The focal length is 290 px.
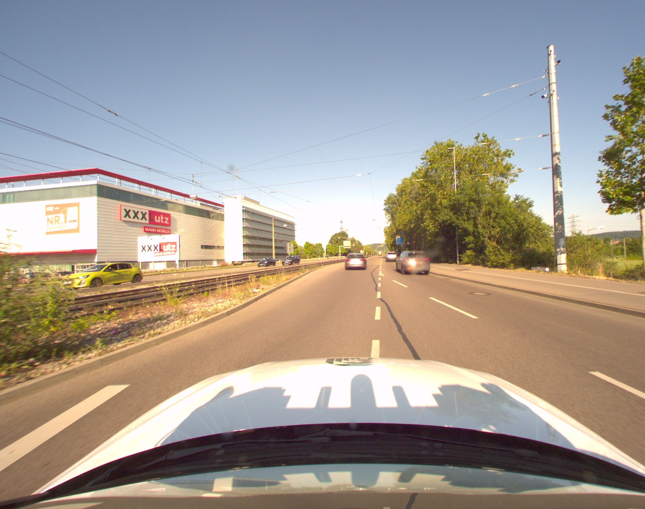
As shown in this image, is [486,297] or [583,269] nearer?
[486,297]

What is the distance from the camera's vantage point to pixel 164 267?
4969cm

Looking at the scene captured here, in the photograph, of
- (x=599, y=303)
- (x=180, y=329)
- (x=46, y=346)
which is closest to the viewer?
(x=46, y=346)

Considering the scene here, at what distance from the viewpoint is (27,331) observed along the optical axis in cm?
402

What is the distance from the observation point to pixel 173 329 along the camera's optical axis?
571cm

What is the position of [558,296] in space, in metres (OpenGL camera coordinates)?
(7.40, -1.30, -8.40)

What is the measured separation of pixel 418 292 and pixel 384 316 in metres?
4.21

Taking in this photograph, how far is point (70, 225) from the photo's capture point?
82247mm

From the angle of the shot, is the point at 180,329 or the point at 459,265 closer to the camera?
the point at 180,329

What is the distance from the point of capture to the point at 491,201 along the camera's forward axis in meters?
25.0

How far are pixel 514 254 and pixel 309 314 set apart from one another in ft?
58.4

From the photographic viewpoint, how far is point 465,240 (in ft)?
85.8

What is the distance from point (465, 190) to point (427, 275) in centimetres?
1176

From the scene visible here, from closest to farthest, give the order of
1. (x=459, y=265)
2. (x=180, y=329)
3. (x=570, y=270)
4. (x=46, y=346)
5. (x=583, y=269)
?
1. (x=46, y=346)
2. (x=180, y=329)
3. (x=570, y=270)
4. (x=583, y=269)
5. (x=459, y=265)

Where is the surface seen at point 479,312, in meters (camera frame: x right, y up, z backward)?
(3.87, -1.41, -6.75)

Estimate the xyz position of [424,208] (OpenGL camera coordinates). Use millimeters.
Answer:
(12248, 5359, -32961)

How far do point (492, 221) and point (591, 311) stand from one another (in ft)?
66.9

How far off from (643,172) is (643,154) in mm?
1366

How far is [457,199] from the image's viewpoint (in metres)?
25.8

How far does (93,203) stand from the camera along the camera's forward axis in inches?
3172

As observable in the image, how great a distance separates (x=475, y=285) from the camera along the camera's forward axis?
12.2 metres

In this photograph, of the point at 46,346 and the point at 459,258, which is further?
the point at 459,258

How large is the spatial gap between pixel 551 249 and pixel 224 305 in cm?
1977
